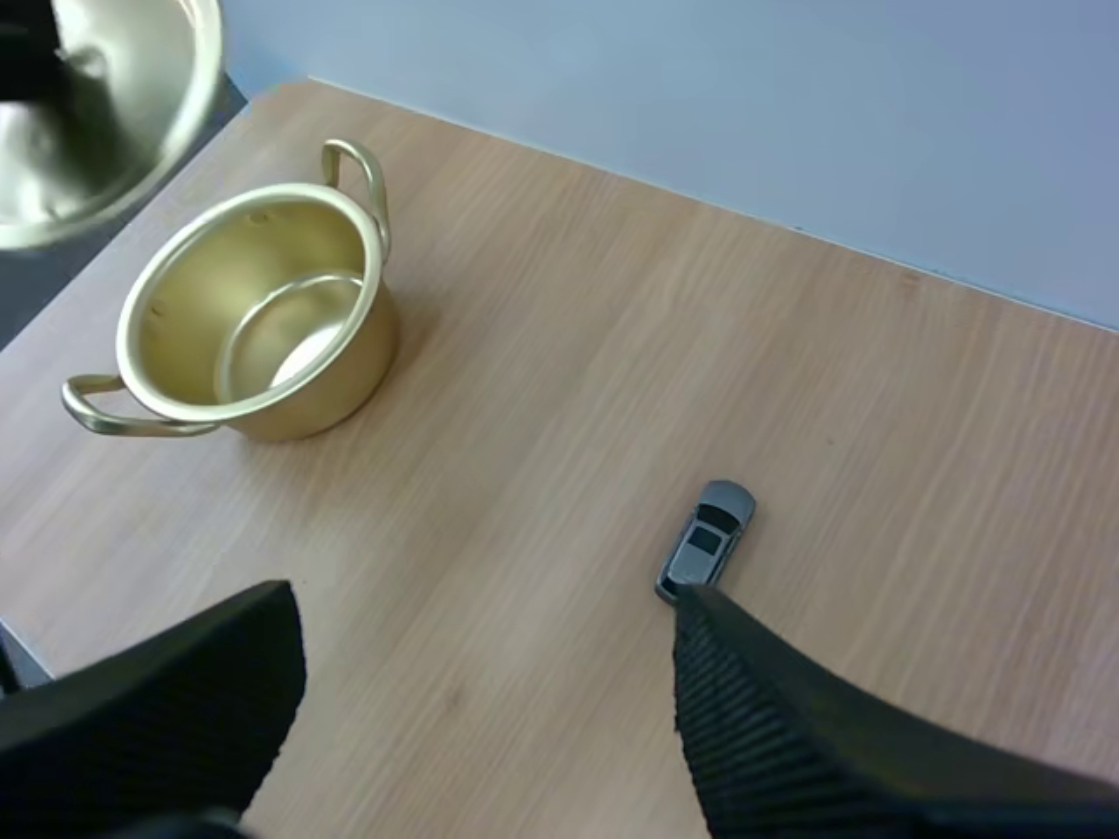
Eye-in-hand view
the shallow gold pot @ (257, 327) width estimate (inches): 7.0
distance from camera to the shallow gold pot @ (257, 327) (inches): 17.6
